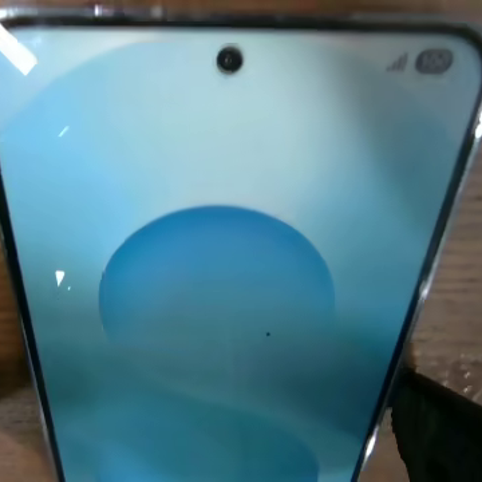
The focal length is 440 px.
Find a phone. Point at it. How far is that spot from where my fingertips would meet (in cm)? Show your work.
Where the fingertips would meet: at (185, 395), depth: about 9.5 cm
Phone: at (229, 153), depth: about 6.5 cm
Forward = object depth - fingertip depth = 6.5 - 9.5 = -3.0 cm
Right of the fingertips: about 0.7 cm
Down from the fingertips: about -4.7 cm
Distance = sqrt(forward^2 + right^2 + down^2) = sqrt((-3.0)^2 + 0.7^2 + (-4.7)^2) = 5.6 cm
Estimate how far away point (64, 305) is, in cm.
7.8
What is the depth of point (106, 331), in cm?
8.0
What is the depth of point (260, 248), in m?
0.072
